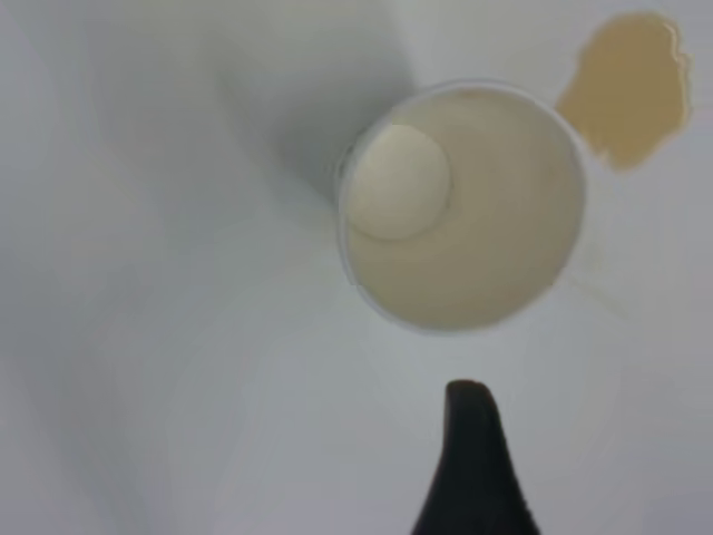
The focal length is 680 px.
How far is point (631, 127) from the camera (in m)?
0.372
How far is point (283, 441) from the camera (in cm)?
37.9
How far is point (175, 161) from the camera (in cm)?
33.3
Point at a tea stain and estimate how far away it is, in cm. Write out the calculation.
Position in the image: (626, 87)
Opposite edges: (590, 39), (674, 132)
Size in the image = √((674 - 590)² + (132 - 39)²) = 125 px
Physical size ≈ 7.1 cm
Depth = focal length × physical size / size in the image = 680 × 7.1 / 125 = 38.6 cm
